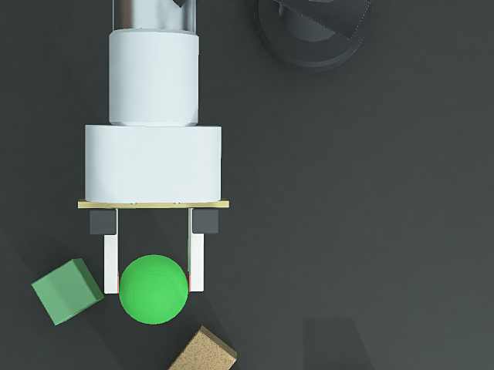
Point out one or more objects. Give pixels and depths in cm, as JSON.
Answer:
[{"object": "block", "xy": [67, 290], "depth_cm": 76.7}]

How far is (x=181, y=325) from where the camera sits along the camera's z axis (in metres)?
0.809

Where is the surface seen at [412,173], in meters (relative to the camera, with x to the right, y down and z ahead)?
(0.163, -0.012, 0.818)

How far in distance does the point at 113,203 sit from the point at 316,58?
253 millimetres

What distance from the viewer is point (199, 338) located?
2.493 feet

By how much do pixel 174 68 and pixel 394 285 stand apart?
0.323m

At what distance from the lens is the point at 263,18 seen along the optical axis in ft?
2.603

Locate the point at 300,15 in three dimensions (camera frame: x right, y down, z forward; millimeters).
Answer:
(46, -146, 717)

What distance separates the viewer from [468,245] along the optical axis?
2.670ft

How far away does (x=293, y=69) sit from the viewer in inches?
32.26

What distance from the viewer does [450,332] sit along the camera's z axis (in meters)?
0.808

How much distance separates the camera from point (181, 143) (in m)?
0.654

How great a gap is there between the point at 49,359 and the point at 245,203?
242 millimetres

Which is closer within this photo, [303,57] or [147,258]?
[147,258]

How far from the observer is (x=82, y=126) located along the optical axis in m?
0.822

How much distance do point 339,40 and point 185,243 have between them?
246 millimetres

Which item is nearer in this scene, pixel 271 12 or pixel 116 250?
pixel 116 250

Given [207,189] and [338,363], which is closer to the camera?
[207,189]
